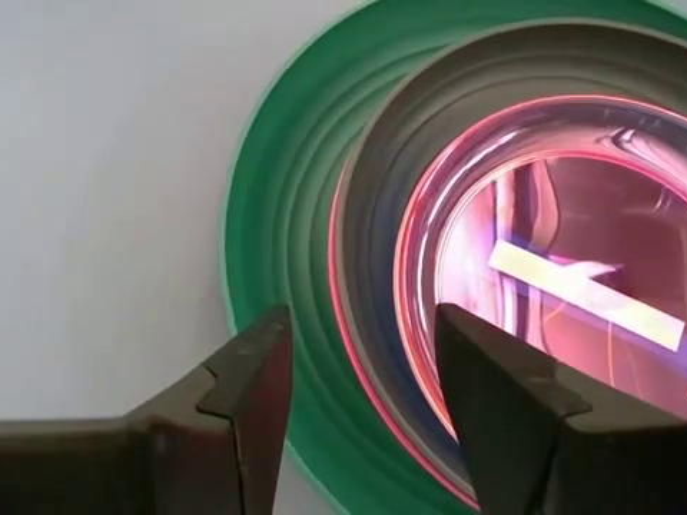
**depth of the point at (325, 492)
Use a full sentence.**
In camera coordinates, the point at (325, 492) has a depth of 5.9 inches.

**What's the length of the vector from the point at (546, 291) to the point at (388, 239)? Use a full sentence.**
The Euclidean distance from the point at (546, 291) to the point at (388, 239) measures 2.6 inches.

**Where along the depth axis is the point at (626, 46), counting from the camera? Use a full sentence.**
In this image, the depth of the point at (626, 46) is roughly 7.7 inches.

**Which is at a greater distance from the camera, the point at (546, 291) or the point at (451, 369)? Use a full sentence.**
When the point at (546, 291) and the point at (451, 369) are compared by camera distance, the farther is the point at (546, 291).

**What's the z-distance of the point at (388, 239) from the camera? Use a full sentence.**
The scene depth at the point at (388, 239) is 7.0 inches.

